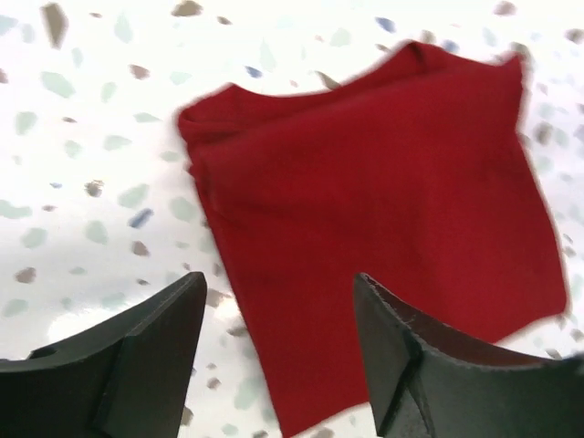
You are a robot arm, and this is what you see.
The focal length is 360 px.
Input: camera to the point at (94, 221) longer than camera to the point at (88, 388)? Write 1 for yes and 0 for no.
Output: 1
Input: I'd like the distance from the camera to the point at (262, 107).
Output: Somewhere near 9.5 inches.
Input: i need the depth for the point at (50, 53)
Output: It's roughly 8.3 inches from the lens.
Input: Roughly how far is the point at (421, 214) from the point at (388, 244) in the actual scene?
Output: Close to 1.3 inches.
Input: Is the point at (391, 166) less than 4.3 inches out from the lens? Write 1 for yes and 0 for no.
Output: 0
Input: Estimate the camera's range to the point at (388, 244).
Output: Looks like 10.1 inches.
Input: What's the range from the camera to the point at (421, 214)?
Output: That's 10.3 inches.
